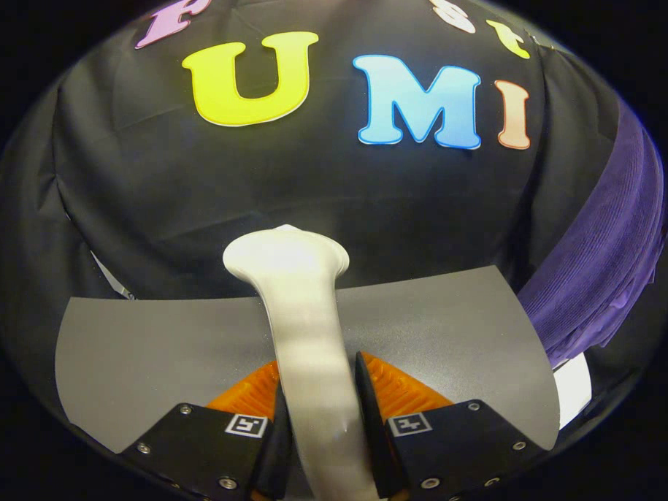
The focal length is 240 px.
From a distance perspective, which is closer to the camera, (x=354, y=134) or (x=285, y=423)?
(x=285, y=423)

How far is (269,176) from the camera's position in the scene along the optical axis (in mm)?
531

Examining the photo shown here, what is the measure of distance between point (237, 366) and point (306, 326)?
0.079 m

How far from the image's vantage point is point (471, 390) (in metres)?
0.135

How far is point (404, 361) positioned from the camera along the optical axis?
16.3 centimetres

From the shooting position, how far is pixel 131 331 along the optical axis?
16.0 centimetres

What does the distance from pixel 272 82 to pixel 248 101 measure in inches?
2.89

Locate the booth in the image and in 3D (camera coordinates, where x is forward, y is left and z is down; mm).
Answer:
[291,184], at (556, 102, -185)

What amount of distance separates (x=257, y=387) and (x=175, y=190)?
1.858 ft

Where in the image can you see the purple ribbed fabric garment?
(606,258)

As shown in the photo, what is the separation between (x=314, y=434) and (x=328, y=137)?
1.917ft

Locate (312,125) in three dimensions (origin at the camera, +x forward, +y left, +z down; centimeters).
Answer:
(47.7, 4.8, -32.7)

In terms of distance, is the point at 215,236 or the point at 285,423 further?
the point at 215,236

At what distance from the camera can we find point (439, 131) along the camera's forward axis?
1.674ft

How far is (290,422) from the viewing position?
0.087 metres

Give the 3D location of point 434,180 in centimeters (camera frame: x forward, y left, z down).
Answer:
(60.2, -27.9, -22.7)

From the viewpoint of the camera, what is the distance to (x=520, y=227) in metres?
0.744

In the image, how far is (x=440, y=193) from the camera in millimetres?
631
